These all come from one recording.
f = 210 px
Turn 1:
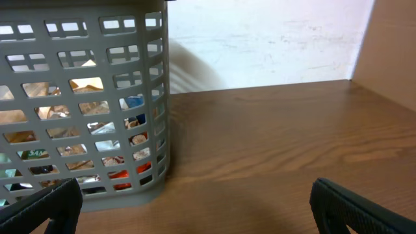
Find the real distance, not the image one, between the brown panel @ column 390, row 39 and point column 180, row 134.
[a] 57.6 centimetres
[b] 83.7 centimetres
a
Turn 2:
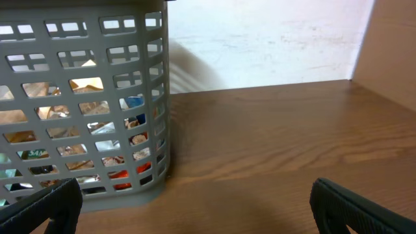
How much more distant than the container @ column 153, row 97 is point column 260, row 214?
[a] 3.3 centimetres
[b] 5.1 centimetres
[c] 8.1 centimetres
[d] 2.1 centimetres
b
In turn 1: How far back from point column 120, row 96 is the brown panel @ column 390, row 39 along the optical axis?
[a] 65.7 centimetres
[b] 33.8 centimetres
b
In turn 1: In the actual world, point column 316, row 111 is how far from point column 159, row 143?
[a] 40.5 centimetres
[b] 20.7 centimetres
a
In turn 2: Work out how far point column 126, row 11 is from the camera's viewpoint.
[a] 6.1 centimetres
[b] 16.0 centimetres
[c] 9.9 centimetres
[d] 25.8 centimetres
b
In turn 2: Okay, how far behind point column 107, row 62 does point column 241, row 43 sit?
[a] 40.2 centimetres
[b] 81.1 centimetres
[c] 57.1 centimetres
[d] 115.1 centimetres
a
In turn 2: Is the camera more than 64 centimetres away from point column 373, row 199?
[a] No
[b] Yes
a
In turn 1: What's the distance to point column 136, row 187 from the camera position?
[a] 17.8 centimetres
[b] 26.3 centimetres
b
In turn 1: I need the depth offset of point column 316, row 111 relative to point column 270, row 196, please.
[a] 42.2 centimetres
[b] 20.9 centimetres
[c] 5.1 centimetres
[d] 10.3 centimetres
b
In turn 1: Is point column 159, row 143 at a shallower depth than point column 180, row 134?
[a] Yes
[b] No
a
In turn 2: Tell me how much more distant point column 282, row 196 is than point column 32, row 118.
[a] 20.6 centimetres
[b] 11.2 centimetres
b
